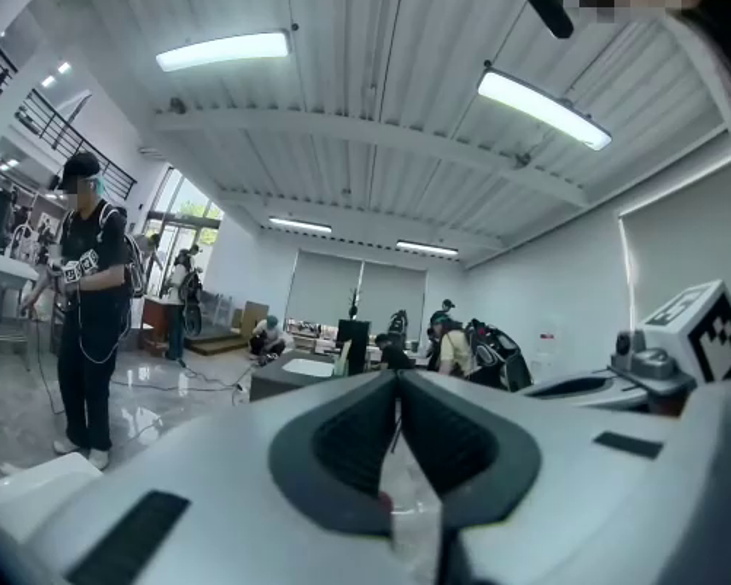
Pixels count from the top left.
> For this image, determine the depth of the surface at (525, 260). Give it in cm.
310 centimeters
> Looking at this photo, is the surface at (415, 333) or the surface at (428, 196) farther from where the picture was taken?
the surface at (415, 333)
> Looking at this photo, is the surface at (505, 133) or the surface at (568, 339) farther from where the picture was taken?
the surface at (568, 339)
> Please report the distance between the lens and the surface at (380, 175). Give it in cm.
255 centimeters
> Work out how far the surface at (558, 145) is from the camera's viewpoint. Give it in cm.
131 centimeters
